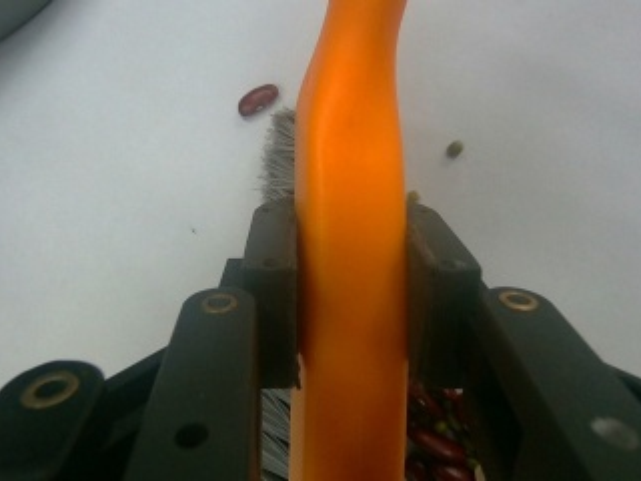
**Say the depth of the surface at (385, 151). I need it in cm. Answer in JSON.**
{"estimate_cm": 7.8}

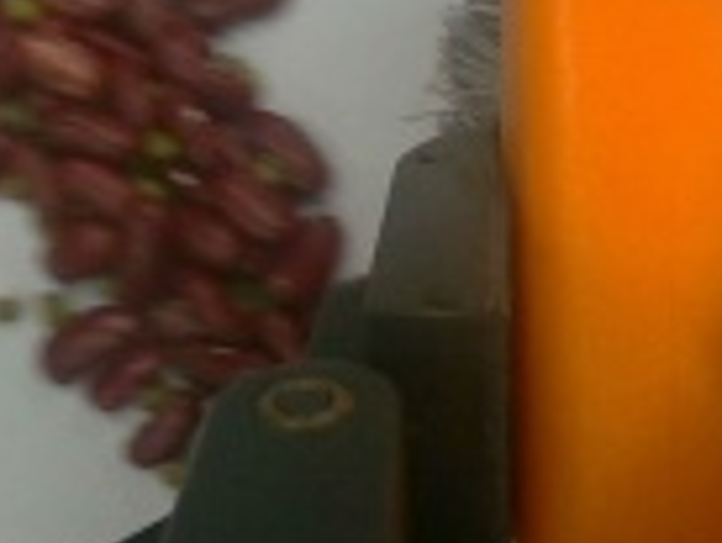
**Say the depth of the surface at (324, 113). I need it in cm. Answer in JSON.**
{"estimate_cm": 18.6}

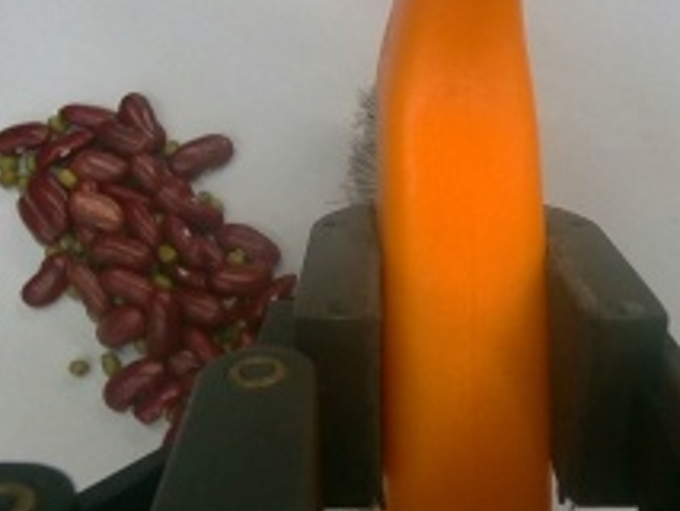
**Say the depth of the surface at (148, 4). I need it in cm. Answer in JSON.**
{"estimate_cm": 19.6}

